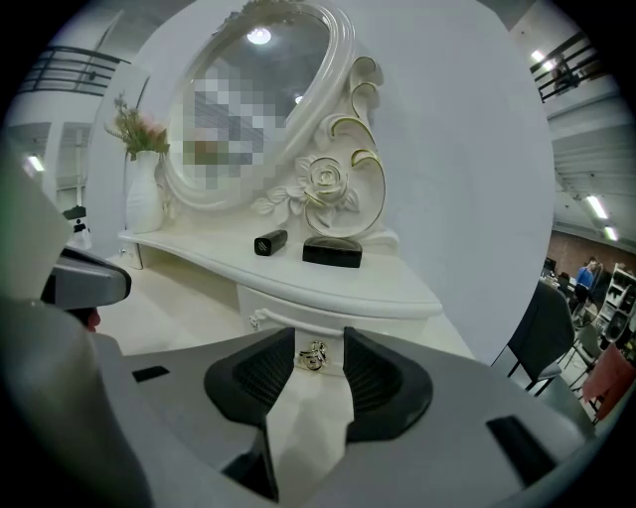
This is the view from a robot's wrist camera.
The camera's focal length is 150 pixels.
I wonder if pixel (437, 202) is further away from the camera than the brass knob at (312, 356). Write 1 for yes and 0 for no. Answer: 1
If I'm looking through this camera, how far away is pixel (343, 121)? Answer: 0.167 metres
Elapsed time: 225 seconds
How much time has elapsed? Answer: 225 seconds
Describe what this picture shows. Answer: A grey and black gripper reaches toward the front of an ornate white dressing table in a large indoor space.
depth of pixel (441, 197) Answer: 0.214 metres
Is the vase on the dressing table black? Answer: No, the vase on the dressing table is white.
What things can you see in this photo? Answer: There is a white dressing table with a mirror, a vase of flowers, two small dark objects, a gripper, and some chairs and people in the background.
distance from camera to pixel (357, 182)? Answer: 0.192 metres
